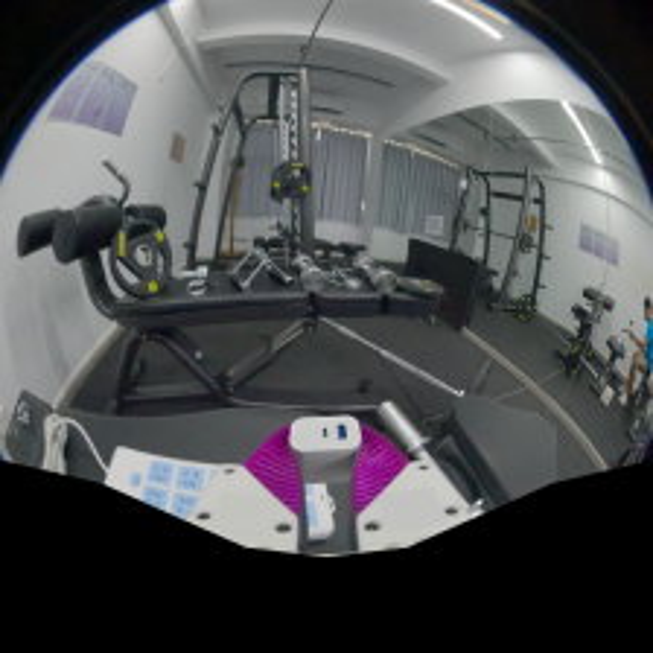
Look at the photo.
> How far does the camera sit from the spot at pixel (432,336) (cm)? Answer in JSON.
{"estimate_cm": 202.3}
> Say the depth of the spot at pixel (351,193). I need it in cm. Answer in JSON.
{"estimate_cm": 400.6}
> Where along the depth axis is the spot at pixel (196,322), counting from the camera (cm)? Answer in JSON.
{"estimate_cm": 65.1}
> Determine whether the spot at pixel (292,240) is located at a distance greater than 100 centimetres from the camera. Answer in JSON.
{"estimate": true}
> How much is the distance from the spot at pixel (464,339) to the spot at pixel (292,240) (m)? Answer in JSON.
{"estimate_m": 1.728}
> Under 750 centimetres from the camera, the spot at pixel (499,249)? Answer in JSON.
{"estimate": true}
